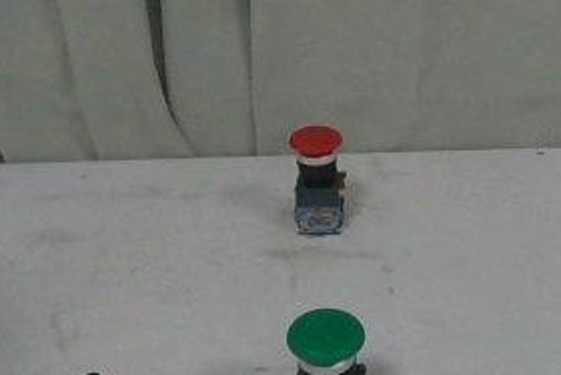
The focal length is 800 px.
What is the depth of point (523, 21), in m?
0.628
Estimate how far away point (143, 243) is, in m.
0.600
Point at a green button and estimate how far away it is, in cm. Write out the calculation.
Position in the image: (327, 337)
Edge pixels: (287, 337), (363, 337)
Size in the image = 363 - 287 = 76 px
True size ≈ 3.8 cm
Depth = focal length × true size / size in the image = 800 × 3.8 / 76 = 40.0 cm
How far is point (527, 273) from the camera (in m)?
0.555
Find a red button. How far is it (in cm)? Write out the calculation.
Position in the image: (317, 139)
Edge pixels: (289, 142), (341, 142)
Size in the image = 341 - 289 = 52 px
True size ≈ 3.7 cm
Depth = focal length × true size / size in the image = 800 × 3.7 / 52 = 56.9 cm
